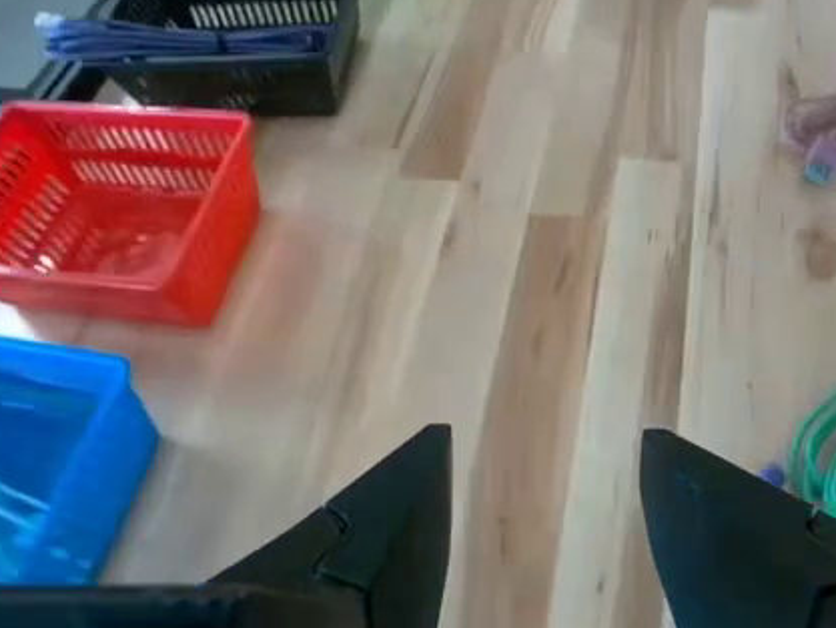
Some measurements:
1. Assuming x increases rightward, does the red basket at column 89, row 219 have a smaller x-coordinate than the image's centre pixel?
yes
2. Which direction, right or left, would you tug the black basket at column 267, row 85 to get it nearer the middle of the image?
right
